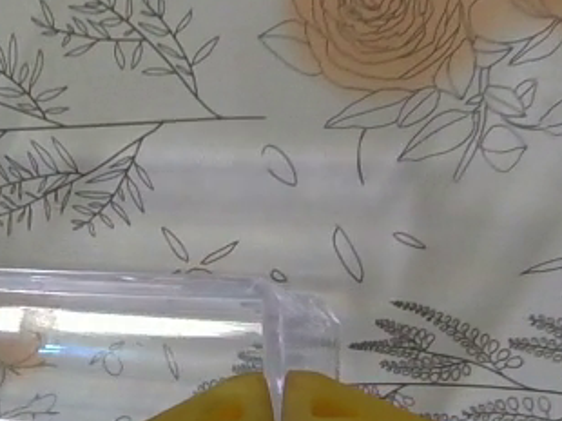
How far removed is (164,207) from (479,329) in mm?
75

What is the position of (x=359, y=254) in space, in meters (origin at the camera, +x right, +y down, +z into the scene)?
(0.017, 0.009, 0.157)

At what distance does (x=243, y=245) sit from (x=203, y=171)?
0.75 inches

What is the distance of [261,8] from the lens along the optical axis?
6.10 inches

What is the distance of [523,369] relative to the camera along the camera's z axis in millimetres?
154

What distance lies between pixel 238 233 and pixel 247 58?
39 mm

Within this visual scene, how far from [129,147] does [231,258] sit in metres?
0.035

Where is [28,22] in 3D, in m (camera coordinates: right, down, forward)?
(-0.061, -0.045, 0.165)

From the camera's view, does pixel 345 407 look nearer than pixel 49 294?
Yes

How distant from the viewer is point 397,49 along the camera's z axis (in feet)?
0.495

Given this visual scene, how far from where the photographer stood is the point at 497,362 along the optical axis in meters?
0.155

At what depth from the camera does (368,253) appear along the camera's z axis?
15.7 centimetres

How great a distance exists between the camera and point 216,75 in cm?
15.9

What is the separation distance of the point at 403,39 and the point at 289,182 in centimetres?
4.0

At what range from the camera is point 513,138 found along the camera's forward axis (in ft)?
0.489

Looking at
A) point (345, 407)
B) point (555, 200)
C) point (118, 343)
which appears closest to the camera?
point (345, 407)

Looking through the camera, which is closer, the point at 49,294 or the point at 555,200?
the point at 555,200

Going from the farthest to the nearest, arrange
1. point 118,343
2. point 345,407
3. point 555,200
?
1. point 118,343
2. point 555,200
3. point 345,407

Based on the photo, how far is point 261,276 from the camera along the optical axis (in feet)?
0.531

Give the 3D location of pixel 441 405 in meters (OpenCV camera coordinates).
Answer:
(0.035, 0.042, 0.158)

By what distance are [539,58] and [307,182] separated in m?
0.056

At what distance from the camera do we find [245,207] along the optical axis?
161 millimetres

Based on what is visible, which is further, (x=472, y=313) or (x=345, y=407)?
(x=472, y=313)
